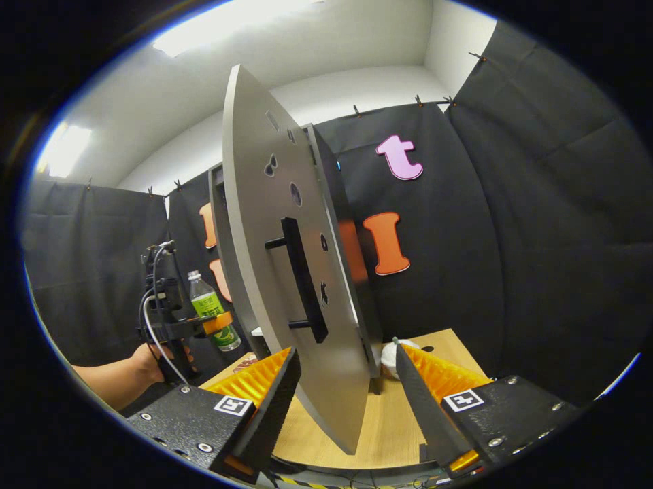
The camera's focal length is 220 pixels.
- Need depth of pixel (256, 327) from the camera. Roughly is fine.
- about 56 centimetres
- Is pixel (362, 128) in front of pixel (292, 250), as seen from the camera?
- nope
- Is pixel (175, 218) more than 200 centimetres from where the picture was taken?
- nope
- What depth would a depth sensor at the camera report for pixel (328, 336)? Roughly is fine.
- about 26 centimetres
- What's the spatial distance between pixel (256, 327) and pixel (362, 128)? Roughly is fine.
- about 92 centimetres
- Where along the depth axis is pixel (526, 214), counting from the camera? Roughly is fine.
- about 52 centimetres
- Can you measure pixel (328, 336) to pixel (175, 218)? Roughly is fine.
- about 132 centimetres
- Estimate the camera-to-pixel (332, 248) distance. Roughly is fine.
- about 41 centimetres
